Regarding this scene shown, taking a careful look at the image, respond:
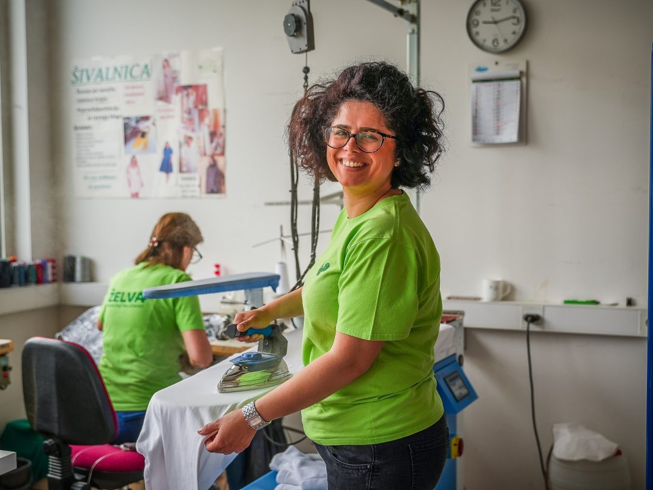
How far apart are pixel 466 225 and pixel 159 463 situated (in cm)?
176

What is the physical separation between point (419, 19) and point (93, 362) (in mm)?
1528

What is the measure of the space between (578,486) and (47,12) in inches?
132

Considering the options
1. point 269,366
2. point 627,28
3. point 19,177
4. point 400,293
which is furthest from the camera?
point 19,177

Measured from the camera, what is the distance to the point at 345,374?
111cm

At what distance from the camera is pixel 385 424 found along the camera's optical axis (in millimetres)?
1174

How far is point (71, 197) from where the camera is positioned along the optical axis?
11.8 ft

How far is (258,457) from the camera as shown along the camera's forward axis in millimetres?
2170

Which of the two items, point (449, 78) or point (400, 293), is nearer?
point (400, 293)

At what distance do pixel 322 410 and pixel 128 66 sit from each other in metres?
2.67

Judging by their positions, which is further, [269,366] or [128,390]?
[128,390]

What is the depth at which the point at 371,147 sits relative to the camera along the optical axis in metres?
1.24

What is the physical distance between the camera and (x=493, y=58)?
107 inches

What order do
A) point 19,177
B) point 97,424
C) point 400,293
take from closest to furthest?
1. point 400,293
2. point 97,424
3. point 19,177

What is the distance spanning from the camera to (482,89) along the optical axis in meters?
2.72

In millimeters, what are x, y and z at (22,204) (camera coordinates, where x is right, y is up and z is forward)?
(-1548, 204, 3447)

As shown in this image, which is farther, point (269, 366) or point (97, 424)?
point (97, 424)

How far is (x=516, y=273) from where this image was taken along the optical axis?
2.76 metres

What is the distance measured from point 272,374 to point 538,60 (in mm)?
1789

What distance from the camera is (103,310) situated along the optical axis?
241 cm

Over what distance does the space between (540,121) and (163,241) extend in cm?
152

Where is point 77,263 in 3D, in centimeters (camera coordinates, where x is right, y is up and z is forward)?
(-130, -10, 354)

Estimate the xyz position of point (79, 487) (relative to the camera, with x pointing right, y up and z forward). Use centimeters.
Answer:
(-73, -72, 201)
